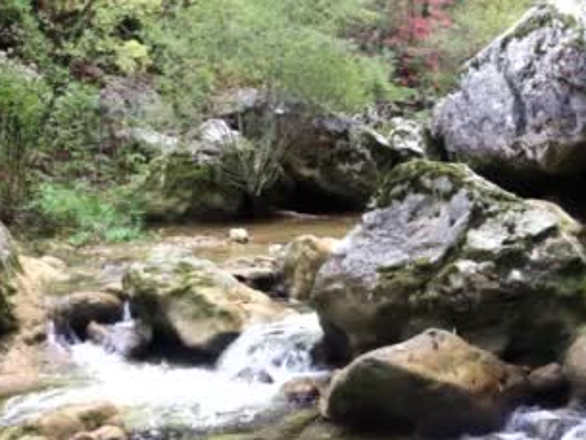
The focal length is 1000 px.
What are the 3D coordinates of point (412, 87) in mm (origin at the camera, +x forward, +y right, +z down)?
(22101, 2638, -2928)

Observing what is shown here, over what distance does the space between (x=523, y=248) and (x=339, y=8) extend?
29.1 feet

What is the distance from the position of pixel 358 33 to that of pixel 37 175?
9887 mm

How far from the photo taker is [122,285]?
9.72 m

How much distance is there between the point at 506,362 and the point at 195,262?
3.27 m

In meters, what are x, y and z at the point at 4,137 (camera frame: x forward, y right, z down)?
(12.24, -3.45, -0.99)

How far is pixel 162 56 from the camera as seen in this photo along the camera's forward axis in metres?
16.9

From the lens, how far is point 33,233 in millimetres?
12805

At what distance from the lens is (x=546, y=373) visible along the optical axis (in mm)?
6841

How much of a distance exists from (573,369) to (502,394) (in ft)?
1.82

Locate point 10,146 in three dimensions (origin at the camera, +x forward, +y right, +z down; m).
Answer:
(12.33, -3.41, -0.88)

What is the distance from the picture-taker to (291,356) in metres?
8.04

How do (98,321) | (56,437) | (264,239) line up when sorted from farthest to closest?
(264,239) > (98,321) > (56,437)

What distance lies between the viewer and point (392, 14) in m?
22.6

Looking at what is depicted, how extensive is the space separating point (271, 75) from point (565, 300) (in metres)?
8.45

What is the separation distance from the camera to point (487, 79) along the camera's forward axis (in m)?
13.9

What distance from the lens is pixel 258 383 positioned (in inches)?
309

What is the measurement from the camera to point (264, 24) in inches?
575

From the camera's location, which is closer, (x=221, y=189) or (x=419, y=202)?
(x=419, y=202)

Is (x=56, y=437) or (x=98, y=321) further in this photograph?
(x=98, y=321)

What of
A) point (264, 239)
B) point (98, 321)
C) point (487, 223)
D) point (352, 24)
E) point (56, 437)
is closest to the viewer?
point (56, 437)

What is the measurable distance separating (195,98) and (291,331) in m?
8.13

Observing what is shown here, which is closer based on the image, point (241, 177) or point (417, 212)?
point (417, 212)
